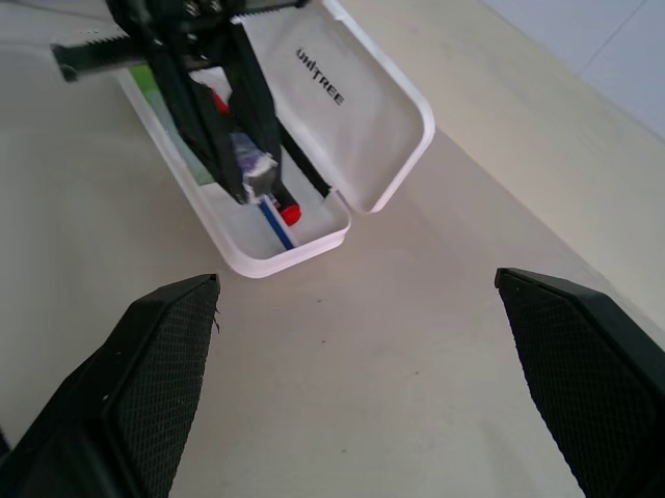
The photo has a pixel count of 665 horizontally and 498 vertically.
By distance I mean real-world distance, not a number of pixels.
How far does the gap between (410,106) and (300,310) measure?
0.133 meters

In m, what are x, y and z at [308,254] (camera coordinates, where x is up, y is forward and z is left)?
(-0.004, 0.260, 0.013)

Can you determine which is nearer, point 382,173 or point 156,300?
point 156,300

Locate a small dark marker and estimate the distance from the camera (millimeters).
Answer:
(284, 200), 266 millimeters

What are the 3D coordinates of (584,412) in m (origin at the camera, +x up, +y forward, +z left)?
(-0.028, 0.069, -0.044)

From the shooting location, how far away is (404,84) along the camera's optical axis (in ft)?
0.740

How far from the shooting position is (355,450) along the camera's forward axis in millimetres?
209

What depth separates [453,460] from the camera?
0.732ft

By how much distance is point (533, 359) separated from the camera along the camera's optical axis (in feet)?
0.284

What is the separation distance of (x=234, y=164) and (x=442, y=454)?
188 millimetres

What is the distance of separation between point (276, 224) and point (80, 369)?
202 millimetres

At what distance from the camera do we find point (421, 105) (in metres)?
0.223

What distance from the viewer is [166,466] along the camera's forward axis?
0.068 m

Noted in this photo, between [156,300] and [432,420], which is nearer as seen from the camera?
[156,300]

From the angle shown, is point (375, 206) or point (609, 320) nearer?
point (609, 320)

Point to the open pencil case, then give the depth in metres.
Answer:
(343,104), 0.266 metres

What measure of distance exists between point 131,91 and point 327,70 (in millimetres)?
136

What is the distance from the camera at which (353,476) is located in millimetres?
202

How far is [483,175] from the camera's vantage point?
15.11 inches
